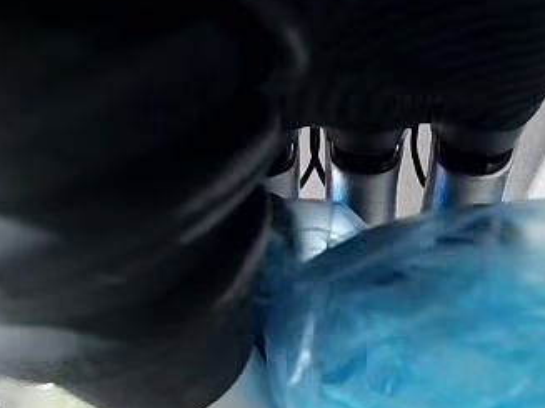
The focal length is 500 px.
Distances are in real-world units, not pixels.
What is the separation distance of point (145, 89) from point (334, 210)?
0.234ft

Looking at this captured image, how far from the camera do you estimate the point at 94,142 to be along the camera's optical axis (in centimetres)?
4.9

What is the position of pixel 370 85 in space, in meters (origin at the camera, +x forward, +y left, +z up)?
(0.068, -0.013, 0.015)

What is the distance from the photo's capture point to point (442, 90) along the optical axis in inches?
2.75

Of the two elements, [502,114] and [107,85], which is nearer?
[107,85]

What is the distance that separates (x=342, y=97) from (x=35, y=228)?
41 millimetres

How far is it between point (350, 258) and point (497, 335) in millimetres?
31

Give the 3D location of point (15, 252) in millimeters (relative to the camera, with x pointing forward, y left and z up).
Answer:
(51, 25, -5)

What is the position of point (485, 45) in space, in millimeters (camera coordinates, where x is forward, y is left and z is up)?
(62, -25, 18)

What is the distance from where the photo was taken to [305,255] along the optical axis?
0.328ft

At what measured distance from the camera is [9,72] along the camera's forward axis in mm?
46

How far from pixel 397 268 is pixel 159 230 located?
0.163 feet

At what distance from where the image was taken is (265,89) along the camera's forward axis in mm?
59

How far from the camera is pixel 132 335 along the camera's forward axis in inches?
2.42

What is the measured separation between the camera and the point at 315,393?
8.0 centimetres

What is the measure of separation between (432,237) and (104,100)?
0.066m

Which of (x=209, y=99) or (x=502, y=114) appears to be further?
(x=502, y=114)

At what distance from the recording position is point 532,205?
0.099m

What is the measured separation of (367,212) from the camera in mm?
123

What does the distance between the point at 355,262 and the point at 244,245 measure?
3.2 centimetres
